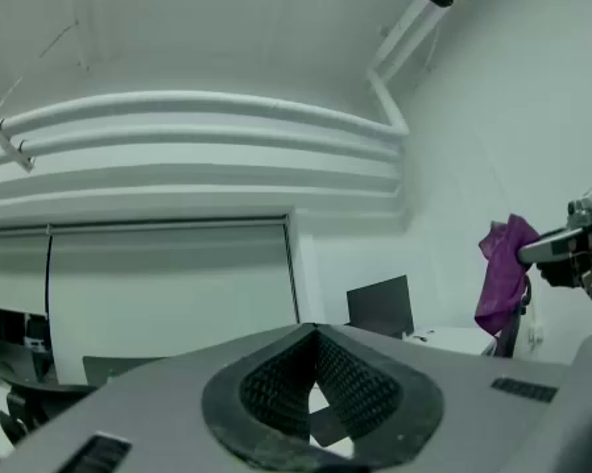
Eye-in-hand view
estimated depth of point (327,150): 3.6 ft
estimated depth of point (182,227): 4.0 ft
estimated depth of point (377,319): 3.4 ft
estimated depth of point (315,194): 4.6 ft
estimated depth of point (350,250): 4.5 ft
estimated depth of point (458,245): 4.0 ft
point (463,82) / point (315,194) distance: 5.1 ft
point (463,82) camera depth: 3.2 ft
